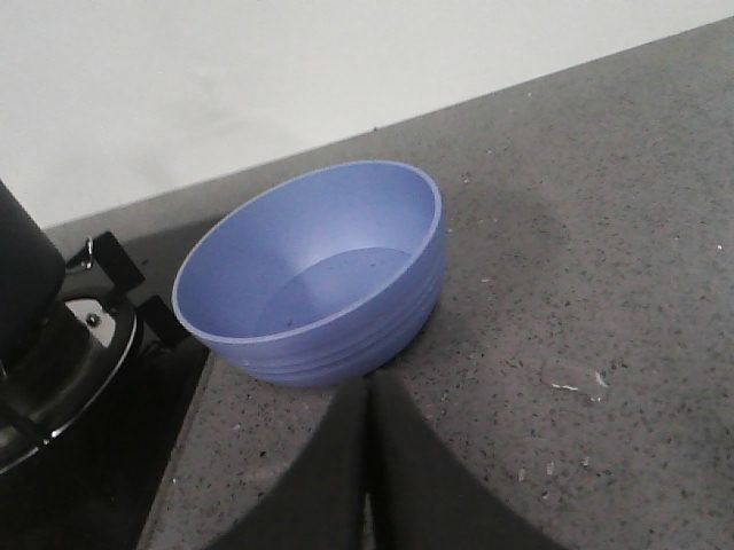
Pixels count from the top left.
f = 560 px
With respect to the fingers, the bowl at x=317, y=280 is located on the left.
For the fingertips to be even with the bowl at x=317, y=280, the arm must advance 9.0 inches.
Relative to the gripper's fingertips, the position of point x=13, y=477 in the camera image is lower.
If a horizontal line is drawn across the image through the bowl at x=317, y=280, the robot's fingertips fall below it.
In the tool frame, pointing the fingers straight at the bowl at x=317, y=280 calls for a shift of 1.2 inches left and 2.5 inches down.
